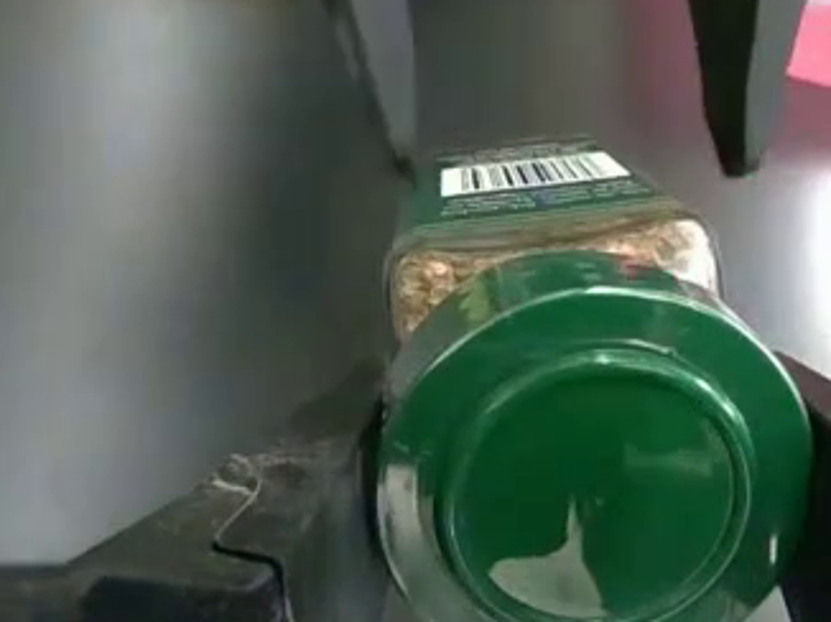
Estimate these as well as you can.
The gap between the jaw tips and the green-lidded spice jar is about 32 mm.
